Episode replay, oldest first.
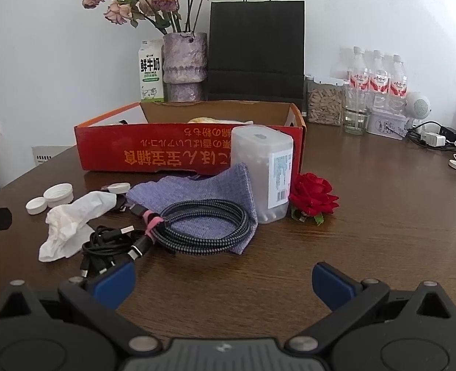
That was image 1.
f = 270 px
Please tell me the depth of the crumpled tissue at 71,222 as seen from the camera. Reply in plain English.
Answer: Roughly 237 millimeters from the viewpoint.
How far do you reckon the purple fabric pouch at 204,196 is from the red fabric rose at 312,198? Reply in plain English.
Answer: Around 122 millimeters.
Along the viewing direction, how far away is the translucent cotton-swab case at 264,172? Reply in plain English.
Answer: Roughly 249 millimeters from the viewpoint.
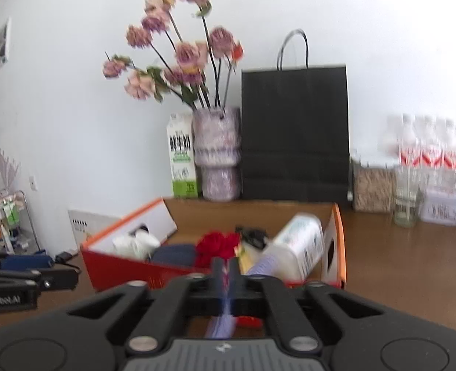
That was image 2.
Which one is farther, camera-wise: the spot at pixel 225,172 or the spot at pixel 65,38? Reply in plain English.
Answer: It's the spot at pixel 65,38.
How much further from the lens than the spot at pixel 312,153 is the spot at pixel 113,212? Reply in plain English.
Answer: Around 493 millimeters, I think.
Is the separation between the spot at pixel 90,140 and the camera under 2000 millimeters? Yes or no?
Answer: yes
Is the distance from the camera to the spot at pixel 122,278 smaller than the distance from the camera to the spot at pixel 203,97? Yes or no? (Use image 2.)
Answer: yes
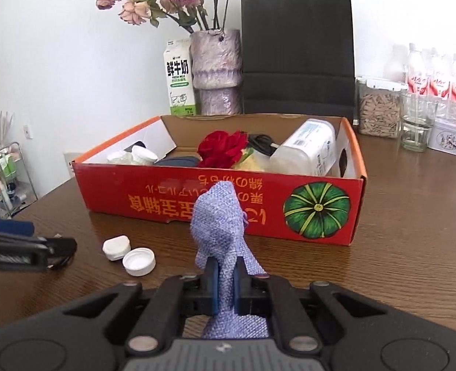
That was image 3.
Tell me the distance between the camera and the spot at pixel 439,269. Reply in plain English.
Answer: I'd estimate 194 millimeters.
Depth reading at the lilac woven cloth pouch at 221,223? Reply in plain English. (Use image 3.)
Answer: Looks like 126 millimeters.
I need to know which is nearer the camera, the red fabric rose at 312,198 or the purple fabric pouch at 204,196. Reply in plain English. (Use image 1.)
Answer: I'd say the red fabric rose.
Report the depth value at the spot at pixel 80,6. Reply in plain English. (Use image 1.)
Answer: Approximately 780 millimeters.
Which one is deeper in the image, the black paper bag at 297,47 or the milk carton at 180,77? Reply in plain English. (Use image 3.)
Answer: It's the milk carton.
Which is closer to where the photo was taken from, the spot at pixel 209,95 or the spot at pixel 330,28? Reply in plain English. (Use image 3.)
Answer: the spot at pixel 330,28
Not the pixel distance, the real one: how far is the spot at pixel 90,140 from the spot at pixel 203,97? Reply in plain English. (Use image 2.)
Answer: They're about 644 millimeters apart.
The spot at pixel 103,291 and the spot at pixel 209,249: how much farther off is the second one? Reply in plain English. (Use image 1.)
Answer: About 120 millimeters.
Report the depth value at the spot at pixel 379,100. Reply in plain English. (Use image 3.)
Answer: The spot at pixel 379,100 sits about 502 millimeters away.
